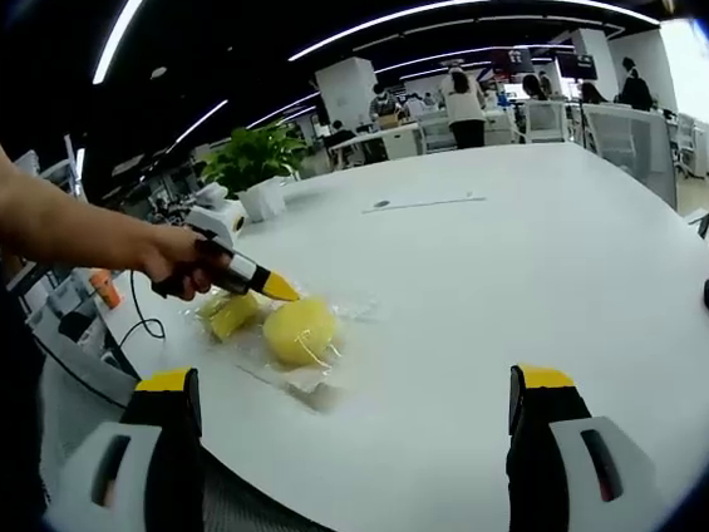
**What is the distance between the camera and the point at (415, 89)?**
5039 mm

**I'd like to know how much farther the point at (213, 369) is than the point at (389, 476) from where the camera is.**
150 mm

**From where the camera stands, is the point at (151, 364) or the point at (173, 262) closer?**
the point at (173, 262)

